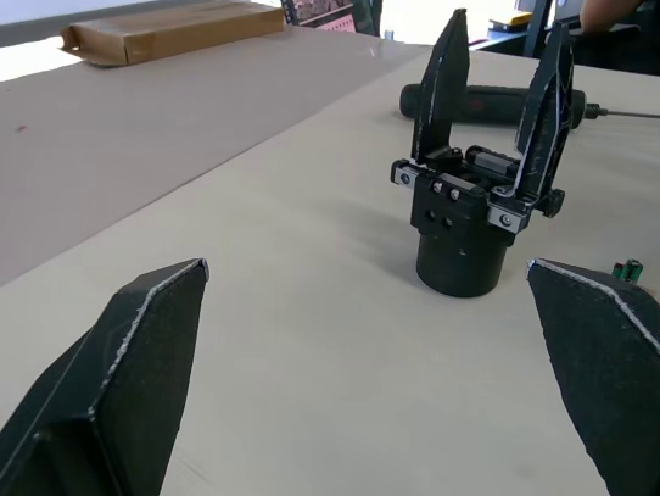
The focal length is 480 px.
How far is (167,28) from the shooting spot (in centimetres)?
60.4

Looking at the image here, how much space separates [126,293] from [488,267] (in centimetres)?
20.3

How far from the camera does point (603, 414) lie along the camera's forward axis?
75 millimetres

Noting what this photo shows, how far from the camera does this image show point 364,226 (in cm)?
30.3

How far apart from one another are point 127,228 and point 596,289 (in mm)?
287

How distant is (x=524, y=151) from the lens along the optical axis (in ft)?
0.698

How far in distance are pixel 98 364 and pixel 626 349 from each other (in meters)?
0.074

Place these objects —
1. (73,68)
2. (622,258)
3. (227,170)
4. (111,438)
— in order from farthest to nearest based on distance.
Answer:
(73,68) > (227,170) > (622,258) > (111,438)

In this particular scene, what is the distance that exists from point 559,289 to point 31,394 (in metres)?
0.086

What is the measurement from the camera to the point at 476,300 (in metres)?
0.242

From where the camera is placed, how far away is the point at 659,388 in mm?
63

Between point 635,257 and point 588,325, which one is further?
point 635,257

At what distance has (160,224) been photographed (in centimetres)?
31.1

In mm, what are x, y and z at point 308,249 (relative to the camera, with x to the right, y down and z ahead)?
(-13, 1, 285)

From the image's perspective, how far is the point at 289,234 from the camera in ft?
0.982

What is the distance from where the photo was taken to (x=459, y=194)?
0.733ft

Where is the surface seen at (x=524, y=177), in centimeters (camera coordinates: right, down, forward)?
(8.8, -3.2, 21.7)

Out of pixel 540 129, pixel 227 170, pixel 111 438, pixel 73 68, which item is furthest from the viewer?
pixel 73 68

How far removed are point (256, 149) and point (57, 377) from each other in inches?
14.40

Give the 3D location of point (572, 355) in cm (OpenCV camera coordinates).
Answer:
(4.3, 1.9, 8.4)

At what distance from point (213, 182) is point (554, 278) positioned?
12.12 inches

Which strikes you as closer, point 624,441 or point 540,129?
point 624,441

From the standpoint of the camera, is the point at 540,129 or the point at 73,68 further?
the point at 73,68
